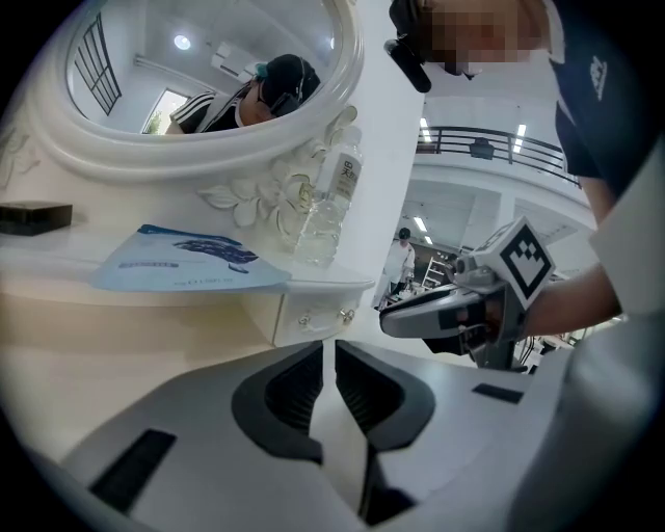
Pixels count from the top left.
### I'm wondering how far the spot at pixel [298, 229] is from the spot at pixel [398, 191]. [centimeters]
61.1

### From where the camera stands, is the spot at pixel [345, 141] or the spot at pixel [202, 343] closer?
spot at pixel [202, 343]

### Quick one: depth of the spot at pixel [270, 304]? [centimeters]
16.3

